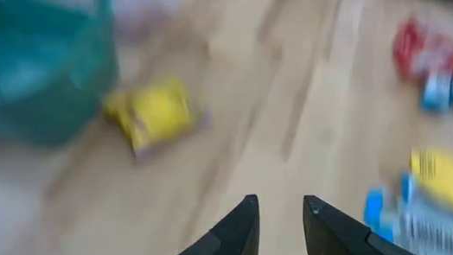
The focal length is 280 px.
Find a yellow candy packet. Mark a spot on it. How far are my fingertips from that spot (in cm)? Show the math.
Where the fingertips would meet: pixel (282, 207), depth ≈ 11.0 cm
Yellow candy packet: pixel (153, 112), depth ≈ 24.6 cm
Ahead = object depth - fingertip depth = 24.6 - 11.0 = 13.6 cm
Right of the fingertips ≈ -10.1 cm
Down from the fingertips ≈ -5.9 cm
Straight-line distance = sqrt(ahead^2 + right^2 + down^2) = sqrt(13.6^2 + (-10.1)^2 + (-5.9)^2) = 17.9 cm
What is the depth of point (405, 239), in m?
0.232
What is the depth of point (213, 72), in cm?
30.9
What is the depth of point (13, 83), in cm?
25.8
